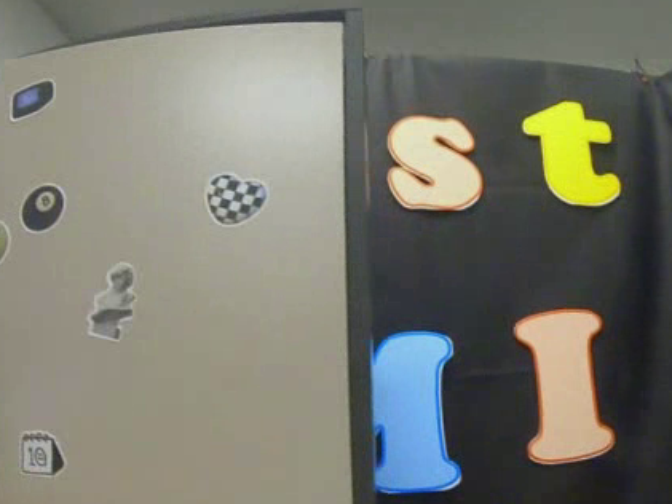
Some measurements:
camera range gap pixel <525, 284> over pixel <96, 482> - 66.2 cm
pixel <265, 98> distance from lens - 42.9 cm
pixel <569, 209> depth estimate - 104.5 cm
est. distance pixel <525, 284> to pixel <2, 434> - 93.4 cm
pixel <652, 115> range from camera - 111.0 cm
far object pixel <2, 434> vs pixel <398, 431> - pixel <398, 431>
